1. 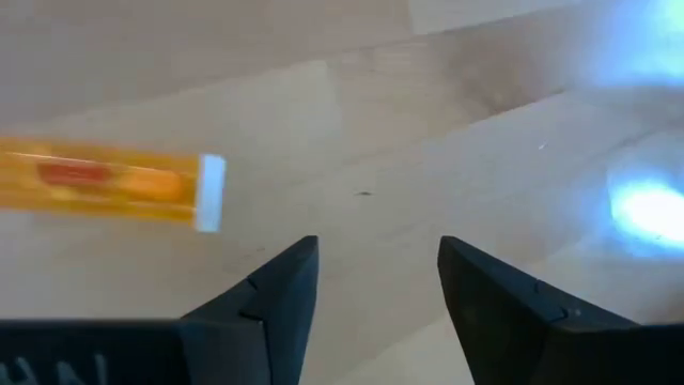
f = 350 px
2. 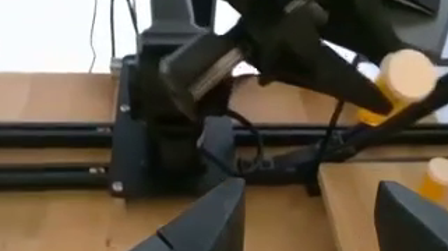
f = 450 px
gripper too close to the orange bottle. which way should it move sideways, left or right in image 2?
Left.
